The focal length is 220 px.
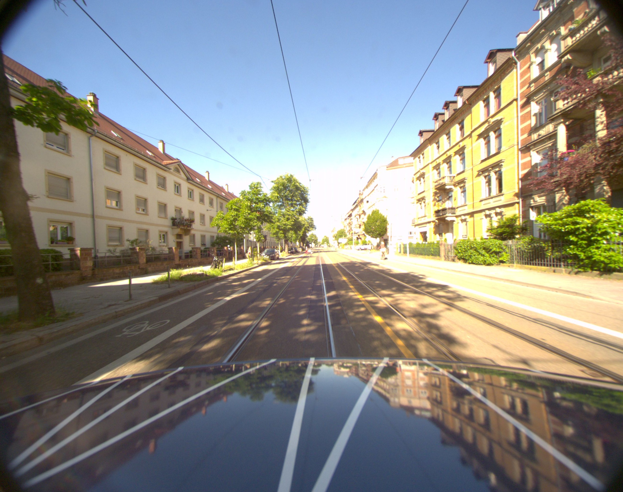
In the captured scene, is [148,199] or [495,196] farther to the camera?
[148,199]

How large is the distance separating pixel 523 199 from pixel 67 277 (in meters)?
27.6

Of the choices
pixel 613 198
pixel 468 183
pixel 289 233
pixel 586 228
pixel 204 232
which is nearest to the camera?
pixel 586 228

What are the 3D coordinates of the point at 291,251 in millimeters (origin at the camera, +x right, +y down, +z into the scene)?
(-4660, 729, 47302)

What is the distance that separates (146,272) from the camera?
42.5 ft

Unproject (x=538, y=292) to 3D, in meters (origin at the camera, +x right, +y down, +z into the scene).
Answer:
(7.18, 1.40, 6.97)

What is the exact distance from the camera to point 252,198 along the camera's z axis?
22.9 metres

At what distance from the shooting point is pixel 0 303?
6.97m

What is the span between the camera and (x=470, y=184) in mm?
22423

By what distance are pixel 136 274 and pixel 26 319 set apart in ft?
29.1

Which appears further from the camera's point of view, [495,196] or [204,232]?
[204,232]

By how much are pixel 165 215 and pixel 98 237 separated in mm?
7868

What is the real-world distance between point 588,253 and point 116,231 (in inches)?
1094

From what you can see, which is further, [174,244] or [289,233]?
[289,233]

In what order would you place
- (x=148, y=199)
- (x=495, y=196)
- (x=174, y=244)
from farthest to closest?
(x=174, y=244), (x=148, y=199), (x=495, y=196)

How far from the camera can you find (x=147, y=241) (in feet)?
68.8

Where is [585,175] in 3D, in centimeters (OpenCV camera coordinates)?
(1018, -270, 816)

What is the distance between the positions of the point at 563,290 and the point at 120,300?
46.0ft

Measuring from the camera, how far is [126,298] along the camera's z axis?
660 cm

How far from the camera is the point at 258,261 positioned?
69.9 ft

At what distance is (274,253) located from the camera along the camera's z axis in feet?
88.5

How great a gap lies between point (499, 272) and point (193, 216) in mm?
31213

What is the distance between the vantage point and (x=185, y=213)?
88.5 feet
